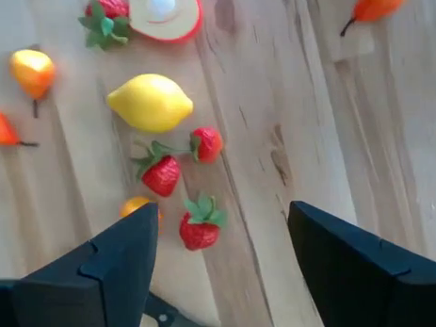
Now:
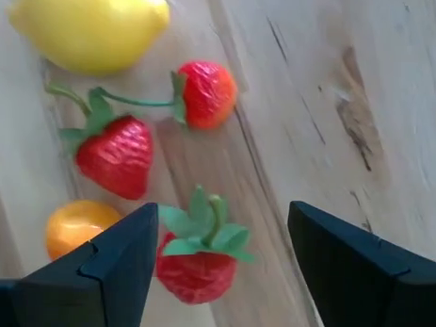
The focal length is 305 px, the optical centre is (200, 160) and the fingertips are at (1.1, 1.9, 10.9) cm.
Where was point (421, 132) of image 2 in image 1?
[309, 168]
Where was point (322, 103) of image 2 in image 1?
[264, 151]
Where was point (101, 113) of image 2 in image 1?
[157, 155]
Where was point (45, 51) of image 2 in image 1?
[131, 121]
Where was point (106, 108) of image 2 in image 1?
[159, 152]
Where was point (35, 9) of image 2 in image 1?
[128, 101]
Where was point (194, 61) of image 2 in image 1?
[202, 128]
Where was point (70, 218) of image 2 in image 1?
[135, 205]
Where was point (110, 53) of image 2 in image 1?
[162, 124]
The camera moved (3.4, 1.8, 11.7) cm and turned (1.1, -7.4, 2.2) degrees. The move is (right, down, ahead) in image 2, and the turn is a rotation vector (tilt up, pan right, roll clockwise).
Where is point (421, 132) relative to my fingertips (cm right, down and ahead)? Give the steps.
In image 1: (309, 168)
Lens distortion: small
Without the rotation = (309, 168) rotated by (-1.1, 7.4, -2.2) degrees = (356, 169)
Disparity in x = 356 - 421 = -65 px
Pixels from centre = 356 - 200 = 156 px
Depth = (focal length * move right - pixels from centre * move ahead) / disparity = (305 * 3.4 - 156 * 11.7) / (-65) = (1037 - 1825.2) / (-65) = -788.2 / (-65) = 12.1 cm
Right of the camera ≈ 8.9 cm
Down from the camera ≈ -1.1 cm
From the fingertips = (right, down, depth) - fingertips = (8.9, -1.1, 12.1) - (1.1, 1.9, 10.9) = (7.8, -3.0, 1.2) cm
Would closing now pinch that exact spot? no
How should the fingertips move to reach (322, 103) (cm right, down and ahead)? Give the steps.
In image 1: (264, 151)
Lens distortion: small
Without the rotation = (264, 151) rotated by (-1.1, 7.4, -2.2) degrees = (306, 153)
Disparity in y = 153 - 103 = 50 px
Pixels from centre = 153 - 160 = -7 px
Depth = (focal length * move down - pixels from centre * move ahead) / disparity = (305 * 1.8 - (-7) * 11.7) / 50 = (549 - (-81.9)) / 50 = 630.9 / 50 = 12.6 cm
Right of the camera = (x - centre x) * depth / focal length = (322 - 200) * 12.6 / 305 = 5.0 cm
Down from the camera = (y - centre y) * depth / focal length = (103 - 160) * 12.6 / 305 = -2.4 cm
From the fingertips = (right, down, depth) - fingertips = (5.0, -2.4, 12.6) - (1.1, 1.9, 10.9) = (3.9, -4.3, 1.7) cm
Would closing now pinch that exact spot? no
